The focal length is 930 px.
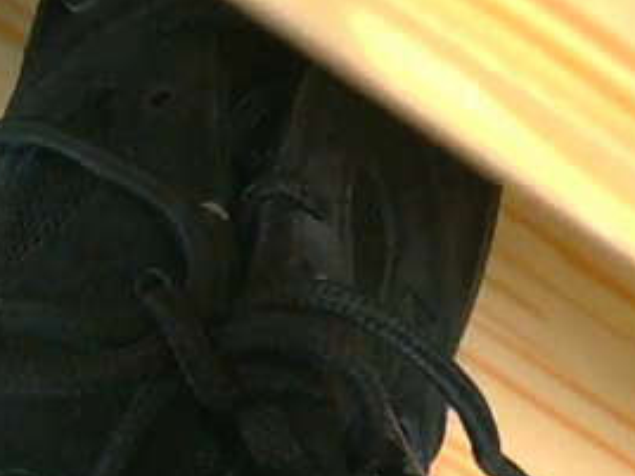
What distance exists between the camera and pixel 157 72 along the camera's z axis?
5.56 inches

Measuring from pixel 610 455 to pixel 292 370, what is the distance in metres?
0.13

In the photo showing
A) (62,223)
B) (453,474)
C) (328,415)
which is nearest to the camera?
(328,415)

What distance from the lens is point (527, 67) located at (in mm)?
85

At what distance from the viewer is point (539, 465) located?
21.5 centimetres

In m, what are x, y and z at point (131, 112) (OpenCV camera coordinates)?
(-0.027, -0.018, 0.138)

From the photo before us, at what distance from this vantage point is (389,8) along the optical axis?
0.08 meters

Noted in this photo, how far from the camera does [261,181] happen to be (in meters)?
0.13

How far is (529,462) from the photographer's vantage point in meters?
0.21

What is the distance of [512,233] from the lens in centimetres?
23.5

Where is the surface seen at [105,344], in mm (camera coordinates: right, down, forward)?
(-27, 14, 117)

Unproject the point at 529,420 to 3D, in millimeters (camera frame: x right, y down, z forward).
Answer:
(51, 44, 218)

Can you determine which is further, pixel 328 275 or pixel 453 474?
pixel 453 474

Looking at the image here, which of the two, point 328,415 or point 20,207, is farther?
point 20,207

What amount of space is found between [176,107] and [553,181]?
0.230 feet

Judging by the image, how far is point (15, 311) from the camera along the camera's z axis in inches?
4.80

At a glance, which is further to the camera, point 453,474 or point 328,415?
point 453,474

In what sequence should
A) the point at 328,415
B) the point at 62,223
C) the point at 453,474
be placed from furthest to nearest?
1. the point at 453,474
2. the point at 62,223
3. the point at 328,415

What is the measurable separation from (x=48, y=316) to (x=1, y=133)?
0.121 ft

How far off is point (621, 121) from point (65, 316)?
2.83 inches

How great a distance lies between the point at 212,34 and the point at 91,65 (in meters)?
0.02

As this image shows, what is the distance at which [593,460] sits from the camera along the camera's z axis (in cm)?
21.8
